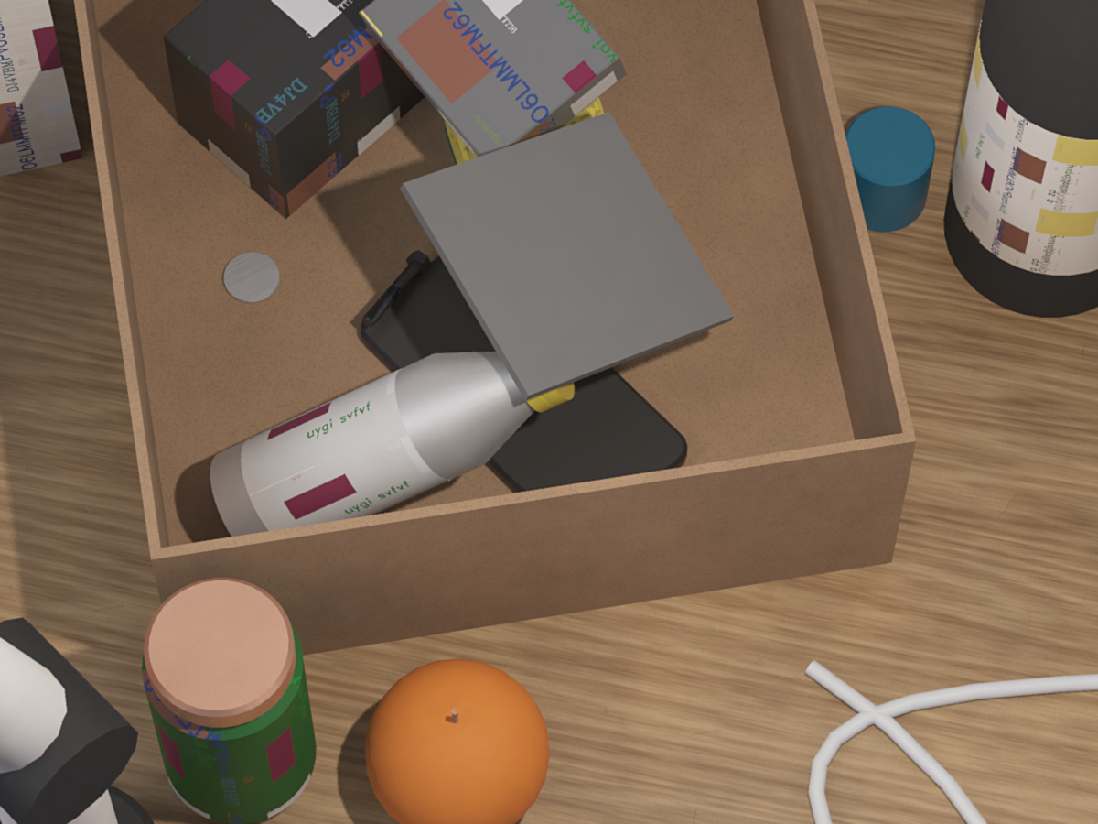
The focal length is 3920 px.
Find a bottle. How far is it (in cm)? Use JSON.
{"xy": [374, 444], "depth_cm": 157.2}
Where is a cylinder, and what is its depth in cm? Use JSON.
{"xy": [891, 166], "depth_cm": 166.8}
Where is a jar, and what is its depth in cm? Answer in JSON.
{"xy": [229, 700], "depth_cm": 148.0}
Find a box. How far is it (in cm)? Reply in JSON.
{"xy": [497, 63], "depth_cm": 161.7}
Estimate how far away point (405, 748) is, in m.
1.53
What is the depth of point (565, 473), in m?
1.64
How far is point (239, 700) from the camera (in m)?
1.48
